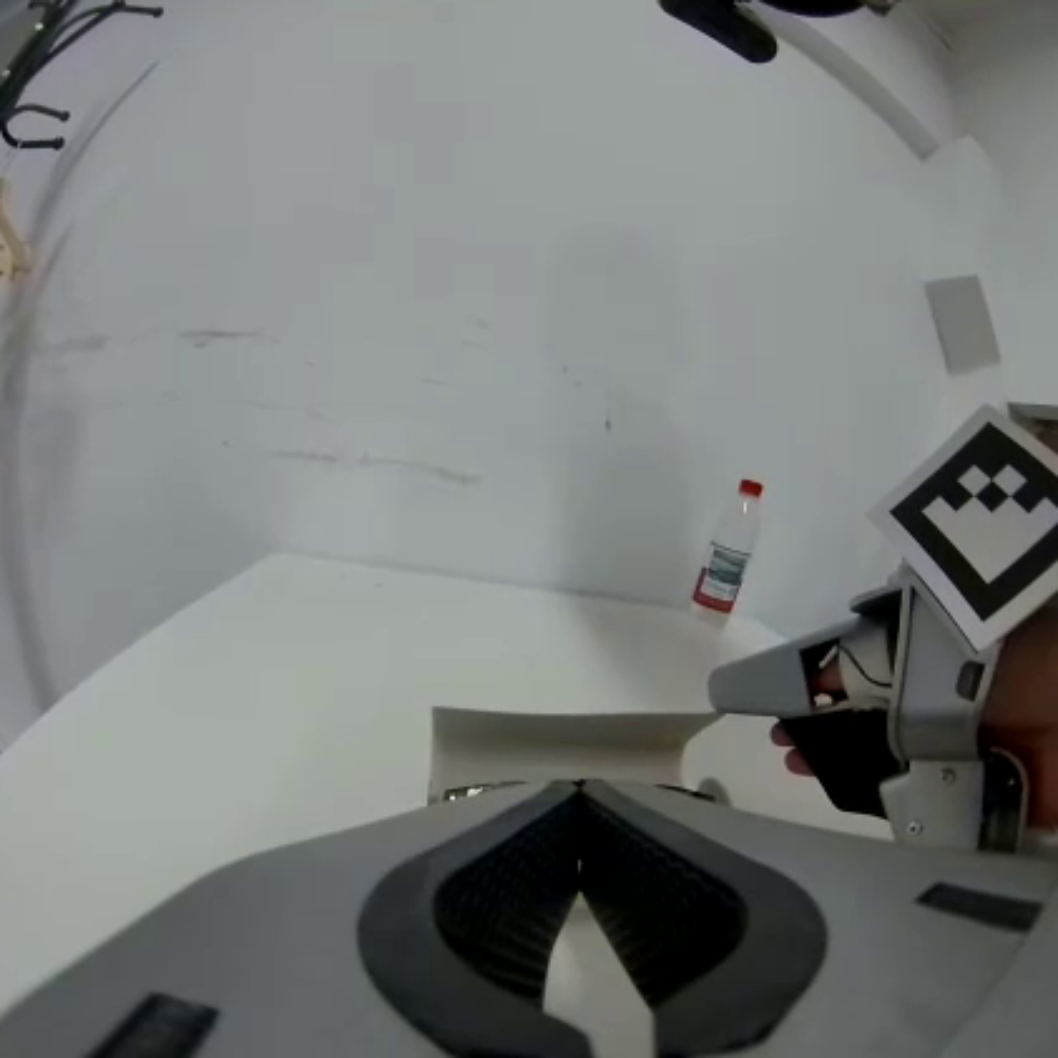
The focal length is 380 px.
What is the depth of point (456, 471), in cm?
49.2
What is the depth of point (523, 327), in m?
0.455
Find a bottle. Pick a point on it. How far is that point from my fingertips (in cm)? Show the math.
Where the fingertips would meet: at (603, 756), depth ~ 11.0 cm
Bottle: at (735, 534), depth ~ 51.3 cm
Forward = object depth - fingertip depth = 51.3 - 11.0 = 40.3 cm
Right of the fingertips ~ 21.6 cm
Down from the fingertips ~ -12.2 cm
Total distance = sqrt(forward**2 + right**2 + down**2) = sqrt(40.3**2 + 21.6**2 + (-12.2)**2) = 47.3 cm
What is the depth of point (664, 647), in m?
0.469
